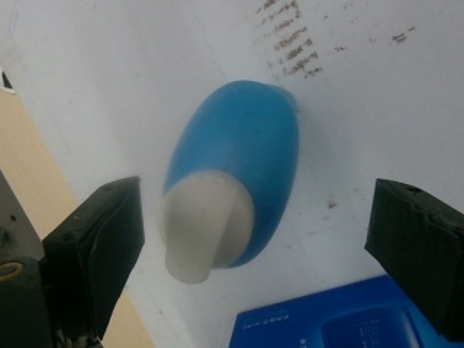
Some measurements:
Name the smaller of the two real objects: the white cap at 206,219 or the blue spray bottle. Answer in JSON.
Answer: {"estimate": "white cap"}
The white cap at 206,219 remains still. In the picture, must the blue spray bottle travel down or up to get to it? Answer in JSON.
Answer: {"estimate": "down"}
